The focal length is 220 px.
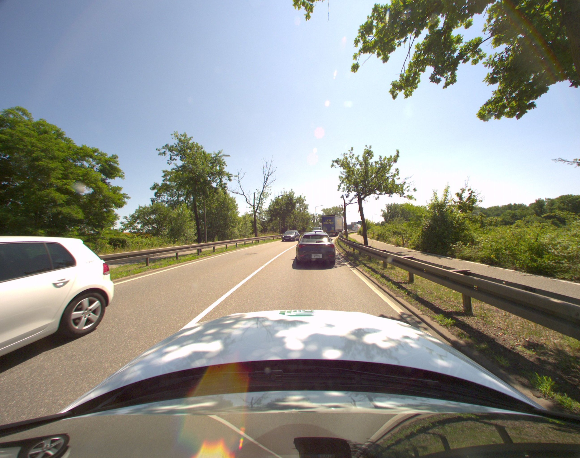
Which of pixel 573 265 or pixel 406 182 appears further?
pixel 406 182

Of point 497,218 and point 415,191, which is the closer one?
point 415,191

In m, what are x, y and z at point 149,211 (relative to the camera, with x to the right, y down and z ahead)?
(-17.97, -1.96, 27.02)

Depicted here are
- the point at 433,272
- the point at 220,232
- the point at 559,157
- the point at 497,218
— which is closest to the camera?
the point at 433,272

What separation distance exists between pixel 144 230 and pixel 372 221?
32943mm

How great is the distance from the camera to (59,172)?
602 inches

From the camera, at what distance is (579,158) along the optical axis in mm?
9323

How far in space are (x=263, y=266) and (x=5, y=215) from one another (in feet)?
56.4

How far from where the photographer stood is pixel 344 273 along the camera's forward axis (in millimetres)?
7326

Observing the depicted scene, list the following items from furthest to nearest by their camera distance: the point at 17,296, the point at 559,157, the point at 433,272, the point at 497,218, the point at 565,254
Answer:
1. the point at 497,218
2. the point at 559,157
3. the point at 565,254
4. the point at 433,272
5. the point at 17,296

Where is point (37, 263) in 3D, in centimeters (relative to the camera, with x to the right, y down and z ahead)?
(-358, 49, 302)

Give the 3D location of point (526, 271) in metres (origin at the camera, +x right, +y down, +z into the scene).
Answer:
(6.63, 1.23, 6.19)

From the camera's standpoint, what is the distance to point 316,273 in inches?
293

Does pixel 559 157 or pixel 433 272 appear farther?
pixel 559 157

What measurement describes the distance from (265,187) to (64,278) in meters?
24.2

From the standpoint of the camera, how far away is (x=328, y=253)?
8.65 m

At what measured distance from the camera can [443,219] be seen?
35.5 feet

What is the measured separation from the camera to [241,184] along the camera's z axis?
952 inches

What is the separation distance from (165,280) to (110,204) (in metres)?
17.2

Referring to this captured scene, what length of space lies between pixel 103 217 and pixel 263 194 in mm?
15298

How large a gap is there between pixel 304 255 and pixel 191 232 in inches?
700

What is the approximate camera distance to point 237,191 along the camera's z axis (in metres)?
24.9

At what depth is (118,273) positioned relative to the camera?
3.76m
